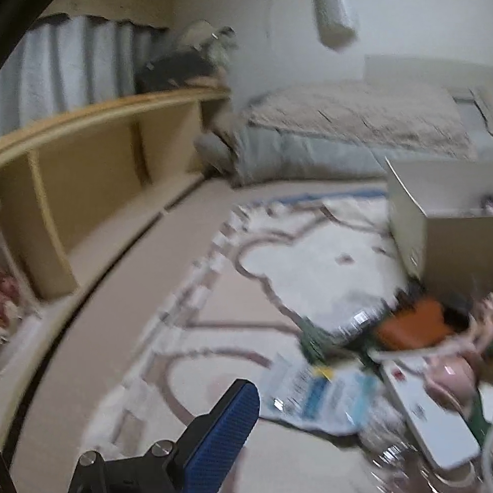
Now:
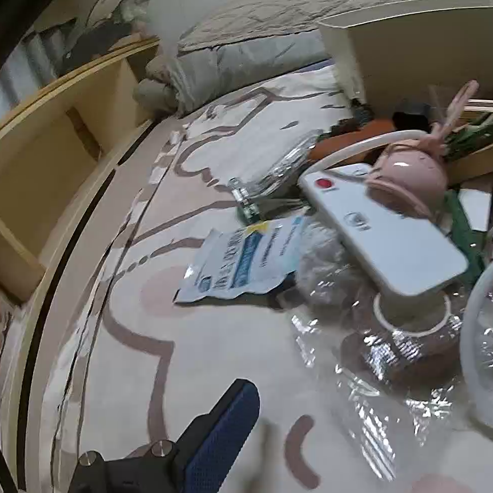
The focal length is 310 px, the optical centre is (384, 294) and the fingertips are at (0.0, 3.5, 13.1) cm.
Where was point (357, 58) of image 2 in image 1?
[426, 245]
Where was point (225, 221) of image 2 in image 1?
[288, 348]
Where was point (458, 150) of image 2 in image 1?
[487, 357]
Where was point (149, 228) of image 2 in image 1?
[210, 319]
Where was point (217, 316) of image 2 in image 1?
[290, 439]
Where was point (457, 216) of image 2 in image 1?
[476, 404]
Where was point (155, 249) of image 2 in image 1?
[218, 346]
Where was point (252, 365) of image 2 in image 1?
[319, 484]
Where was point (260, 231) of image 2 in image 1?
[326, 377]
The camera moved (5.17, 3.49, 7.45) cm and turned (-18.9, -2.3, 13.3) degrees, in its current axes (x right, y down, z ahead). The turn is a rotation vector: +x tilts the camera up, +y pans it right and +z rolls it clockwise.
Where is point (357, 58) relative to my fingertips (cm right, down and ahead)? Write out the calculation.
Match in image 1: (426, 245)
Lens distortion: too large to triangulate
Depth by eye ≈ 19.7 cm
Right of the camera ≈ -2.2 cm
Down from the camera ≈ -19.1 cm
From the fingertips = (right, down, depth) - fingertips = (-2.2, -19.1, 19.7) - (0.0, 3.5, 13.1) = (-2.2, -22.6, 6.6) cm
Would closing now pinch that exact spot? no
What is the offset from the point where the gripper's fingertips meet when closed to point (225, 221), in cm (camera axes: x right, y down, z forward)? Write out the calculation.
Match in image 1: (288, 348)
Lens distortion: too large to triangulate
Depth by eye ≈ 21.8 cm
Right of the camera ≈ -12.7 cm
Down from the camera ≈ -5.8 cm
From the fingertips = (right, down, depth) - fingertips = (-12.7, -5.8, 21.8) - (0.0, 3.5, 13.1) = (-12.7, -9.3, 8.7) cm
Would closing now pinch that exact spot? no
